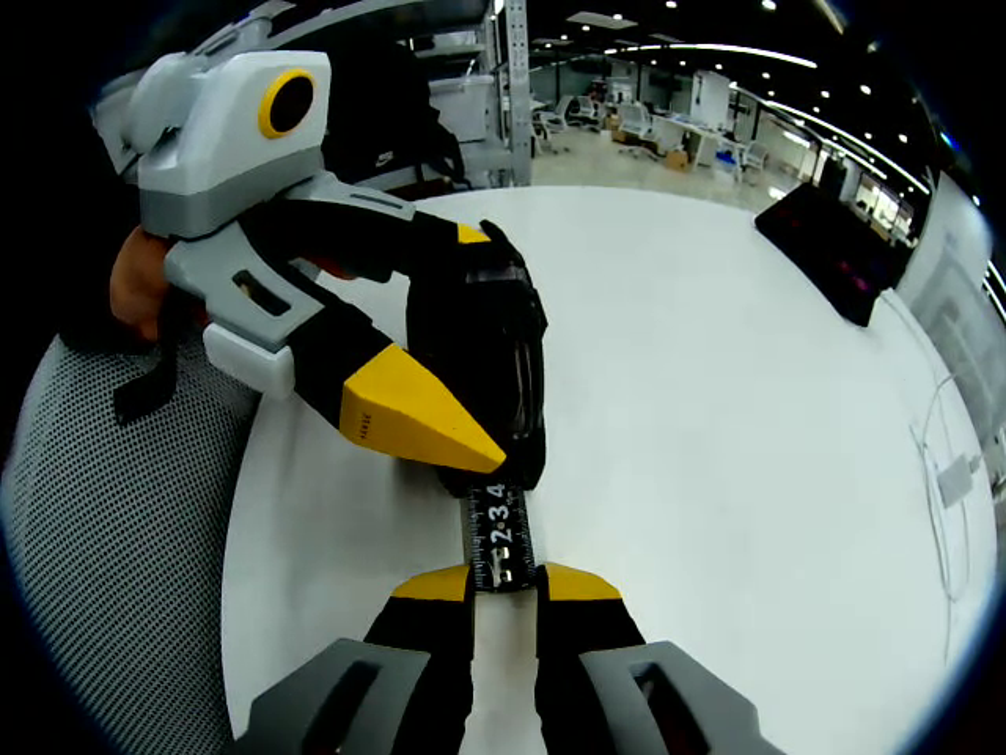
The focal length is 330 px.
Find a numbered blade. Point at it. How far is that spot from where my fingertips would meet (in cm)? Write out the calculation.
Where the fingertips would meet: pixel (516, 549), depth ~ 12.5 cm
Numbered blade: pixel (500, 554), depth ~ 10.9 cm
Ahead = object depth - fingertip depth = 10.9 - 12.5 = -1.6 cm
Right of the fingertips ~ -0.6 cm
Down from the fingertips ~ -0.6 cm
Straight-line distance = sqrt(ahead**2 + right**2 + down**2) = sqrt((-1.6)**2 + (-0.6)**2 + (-0.6)**2) = 1.8 cm
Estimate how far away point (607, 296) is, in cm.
24.1
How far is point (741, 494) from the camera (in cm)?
13.9
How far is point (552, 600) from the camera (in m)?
0.081
